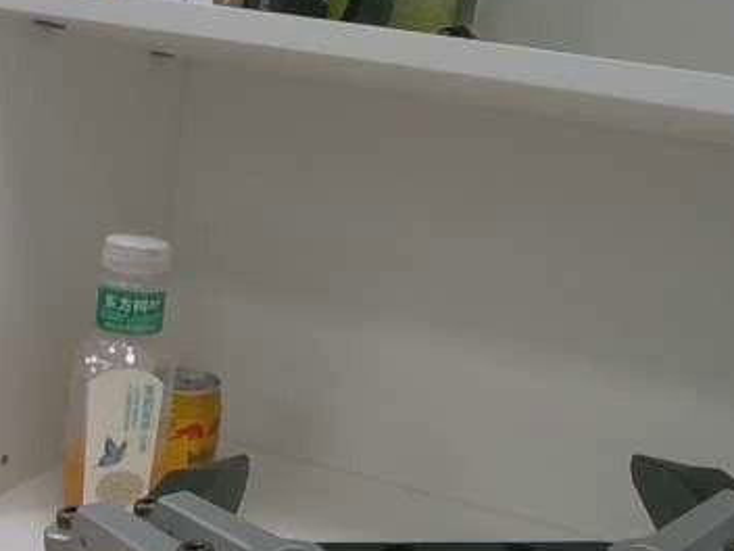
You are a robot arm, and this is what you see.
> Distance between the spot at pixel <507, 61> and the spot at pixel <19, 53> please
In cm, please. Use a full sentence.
In the real scene, the spot at pixel <507, 61> and the spot at pixel <19, 53> are separated by 31 cm, point to point.
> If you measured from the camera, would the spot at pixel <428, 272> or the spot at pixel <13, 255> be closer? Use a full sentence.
Depth-wise, of the spot at pixel <428, 272> and the spot at pixel <13, 255>, the nearer is the spot at pixel <13, 255>.
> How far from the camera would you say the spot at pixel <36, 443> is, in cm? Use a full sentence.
Relative to the camera, the spot at pixel <36, 443> sits at a depth of 62 cm.
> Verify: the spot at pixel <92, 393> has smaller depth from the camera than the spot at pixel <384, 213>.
yes
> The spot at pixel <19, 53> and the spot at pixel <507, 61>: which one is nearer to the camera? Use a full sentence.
When the spot at pixel <19, 53> and the spot at pixel <507, 61> are compared by distance to the camera, the closer is the spot at pixel <507, 61>.
